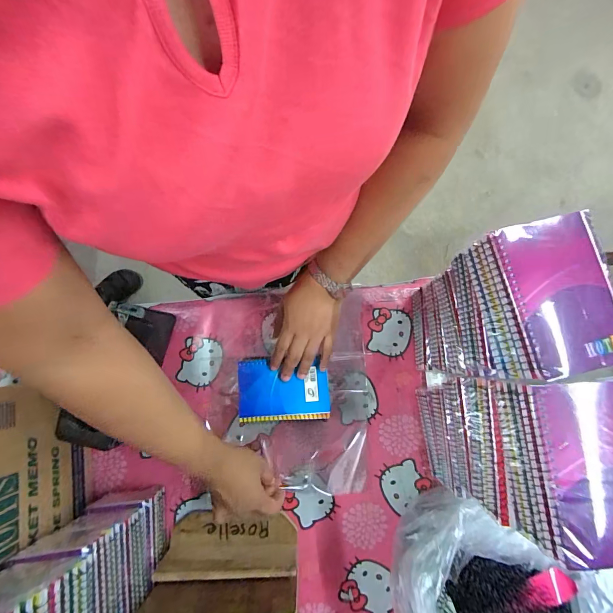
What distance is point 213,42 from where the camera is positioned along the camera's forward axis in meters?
0.170

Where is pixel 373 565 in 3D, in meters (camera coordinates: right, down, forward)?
(0.099, 0.381, 0.488)

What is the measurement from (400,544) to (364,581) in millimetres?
112

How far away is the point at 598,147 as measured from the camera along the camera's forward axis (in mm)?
1465

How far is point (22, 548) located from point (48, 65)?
1.580ft

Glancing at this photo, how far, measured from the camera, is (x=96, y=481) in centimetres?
50.7

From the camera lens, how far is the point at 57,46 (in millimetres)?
139

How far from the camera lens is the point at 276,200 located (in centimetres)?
23.5

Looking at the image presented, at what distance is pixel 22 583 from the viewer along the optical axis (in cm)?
35.6

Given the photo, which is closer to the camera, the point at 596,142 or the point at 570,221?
the point at 570,221

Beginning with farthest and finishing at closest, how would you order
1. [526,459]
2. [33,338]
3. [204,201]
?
[526,459] → [33,338] → [204,201]

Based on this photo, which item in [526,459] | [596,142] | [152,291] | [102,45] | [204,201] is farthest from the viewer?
[596,142]

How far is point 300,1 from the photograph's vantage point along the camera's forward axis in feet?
0.512

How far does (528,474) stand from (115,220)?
1.196 feet

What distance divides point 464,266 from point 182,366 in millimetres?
444

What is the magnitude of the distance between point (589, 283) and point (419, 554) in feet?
1.121

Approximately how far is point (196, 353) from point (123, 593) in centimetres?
30.4

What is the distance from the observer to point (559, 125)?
1455 mm

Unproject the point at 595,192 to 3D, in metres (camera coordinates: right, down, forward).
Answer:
(1.180, -0.466, 1.353)

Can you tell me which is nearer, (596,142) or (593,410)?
(593,410)

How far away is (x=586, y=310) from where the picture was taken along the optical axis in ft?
0.989

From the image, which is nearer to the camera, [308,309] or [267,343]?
[308,309]

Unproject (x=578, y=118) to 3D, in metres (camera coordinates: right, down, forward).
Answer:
(1.218, -0.839, 1.481)
